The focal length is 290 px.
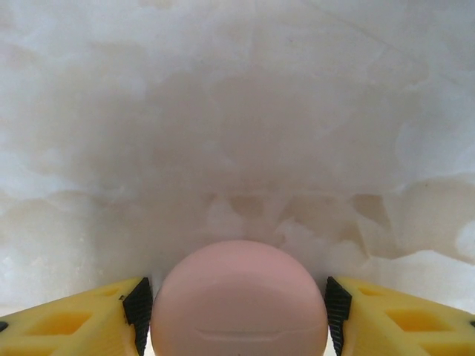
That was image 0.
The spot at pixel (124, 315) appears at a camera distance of 3 in.
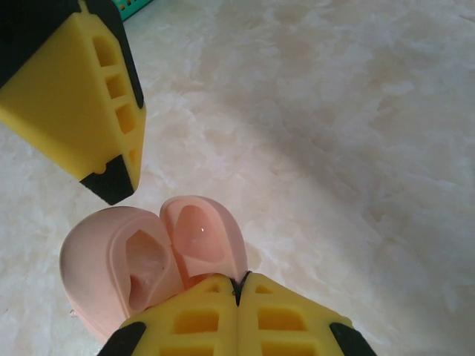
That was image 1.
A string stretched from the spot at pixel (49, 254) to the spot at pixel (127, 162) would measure 9 in.
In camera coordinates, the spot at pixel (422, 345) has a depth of 7 in.
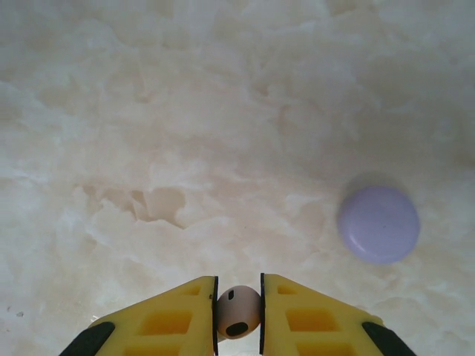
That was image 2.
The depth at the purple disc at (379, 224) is 7 in.
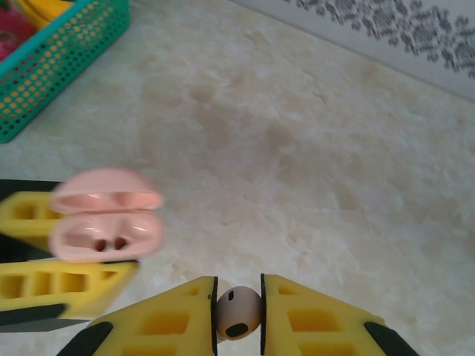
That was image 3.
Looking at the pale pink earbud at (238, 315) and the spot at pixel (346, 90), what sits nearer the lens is the pale pink earbud at (238, 315).
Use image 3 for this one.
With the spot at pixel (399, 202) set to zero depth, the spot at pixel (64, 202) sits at -10 in.
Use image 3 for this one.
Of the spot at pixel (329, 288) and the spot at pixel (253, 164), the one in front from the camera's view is the spot at pixel (329, 288).
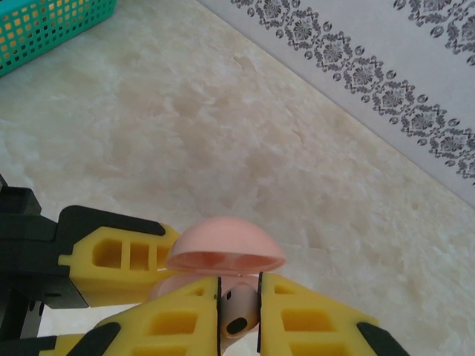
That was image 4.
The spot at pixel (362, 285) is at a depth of 15 in.
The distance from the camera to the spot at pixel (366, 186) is 18 in.
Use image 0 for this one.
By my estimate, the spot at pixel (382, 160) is 3 in from the camera.
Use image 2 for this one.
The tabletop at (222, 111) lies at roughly 8 in from the camera.
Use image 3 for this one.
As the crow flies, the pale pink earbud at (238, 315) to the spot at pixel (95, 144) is 15 in.
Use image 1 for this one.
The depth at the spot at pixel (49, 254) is 10 in.
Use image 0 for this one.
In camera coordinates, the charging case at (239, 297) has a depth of 3 in.
